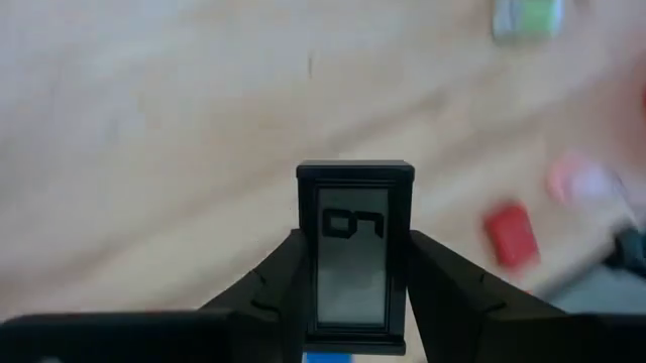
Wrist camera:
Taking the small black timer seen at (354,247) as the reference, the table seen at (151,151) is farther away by 0.101 metres.
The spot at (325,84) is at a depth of 0.220 metres.
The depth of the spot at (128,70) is 0.186 metres.
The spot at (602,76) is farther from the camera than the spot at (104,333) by 0.250 metres.
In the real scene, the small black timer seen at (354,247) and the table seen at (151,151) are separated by 0.158 metres, point to point.
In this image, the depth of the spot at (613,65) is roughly 0.287 metres.
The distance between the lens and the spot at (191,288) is 0.225 metres.
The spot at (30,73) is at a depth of 0.174 metres.
